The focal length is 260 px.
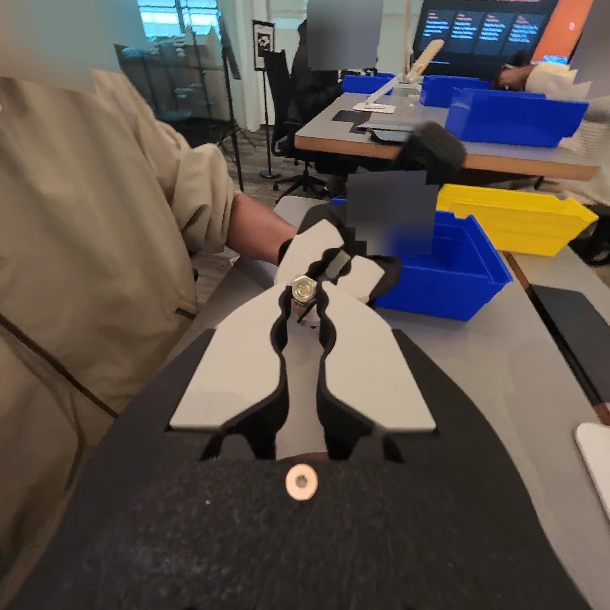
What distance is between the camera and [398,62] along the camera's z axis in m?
3.510

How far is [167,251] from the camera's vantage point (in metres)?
0.387

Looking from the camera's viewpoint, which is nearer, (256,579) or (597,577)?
(256,579)

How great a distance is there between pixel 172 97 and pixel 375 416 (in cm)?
488.5

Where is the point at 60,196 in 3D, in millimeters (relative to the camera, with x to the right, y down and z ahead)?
(-253, -112, 265)

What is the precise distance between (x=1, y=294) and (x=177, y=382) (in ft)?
0.994

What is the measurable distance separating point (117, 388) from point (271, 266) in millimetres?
322

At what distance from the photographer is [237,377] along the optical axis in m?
0.075

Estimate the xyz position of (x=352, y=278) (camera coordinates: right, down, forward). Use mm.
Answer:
(34, -19, 183)

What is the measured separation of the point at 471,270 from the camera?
1.519 feet

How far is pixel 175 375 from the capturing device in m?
0.076

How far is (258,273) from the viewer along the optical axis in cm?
50.9

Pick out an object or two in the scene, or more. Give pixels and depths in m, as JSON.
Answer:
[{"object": "yellow bin", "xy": [515, 218], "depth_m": 0.544}, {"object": "black mat", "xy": [574, 333], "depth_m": 0.431}, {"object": "blue bin", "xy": [445, 284], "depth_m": 0.381}]

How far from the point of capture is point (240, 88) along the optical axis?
3.945m

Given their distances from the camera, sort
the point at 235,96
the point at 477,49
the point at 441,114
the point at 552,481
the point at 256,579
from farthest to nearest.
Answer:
the point at 235,96
the point at 477,49
the point at 441,114
the point at 552,481
the point at 256,579

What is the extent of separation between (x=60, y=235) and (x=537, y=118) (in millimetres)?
1043

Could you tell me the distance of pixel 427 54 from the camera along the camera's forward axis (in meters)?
1.601

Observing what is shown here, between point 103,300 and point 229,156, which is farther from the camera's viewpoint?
point 229,156
